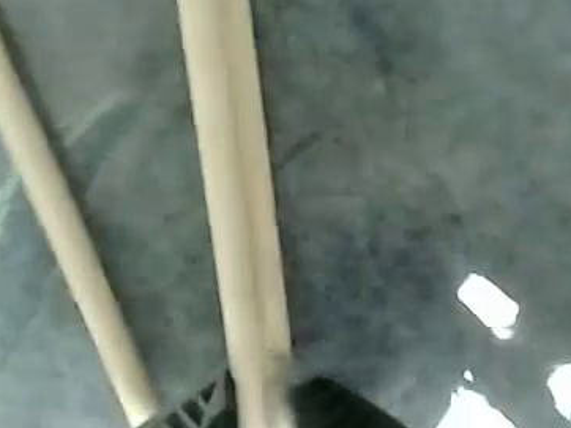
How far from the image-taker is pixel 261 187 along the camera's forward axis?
0.399ft

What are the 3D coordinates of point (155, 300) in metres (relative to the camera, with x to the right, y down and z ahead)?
(-0.025, 0.016, 0.134)

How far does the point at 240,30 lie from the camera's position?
4.51 inches

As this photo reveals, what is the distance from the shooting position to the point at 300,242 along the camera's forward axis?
0.124 metres

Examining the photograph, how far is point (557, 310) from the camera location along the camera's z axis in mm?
117

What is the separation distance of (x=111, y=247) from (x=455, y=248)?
61mm

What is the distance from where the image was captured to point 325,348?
4.97 inches

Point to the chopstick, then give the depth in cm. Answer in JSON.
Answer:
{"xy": [229, 182], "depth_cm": 12.0}

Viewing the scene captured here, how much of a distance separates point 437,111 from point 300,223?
0.095ft

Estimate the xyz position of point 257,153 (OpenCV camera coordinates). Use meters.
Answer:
(-0.005, -0.010, 0.120)

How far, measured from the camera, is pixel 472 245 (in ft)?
0.384

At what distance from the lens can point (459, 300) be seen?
120 mm

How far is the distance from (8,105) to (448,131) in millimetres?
71

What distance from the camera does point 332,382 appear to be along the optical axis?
4.93 inches
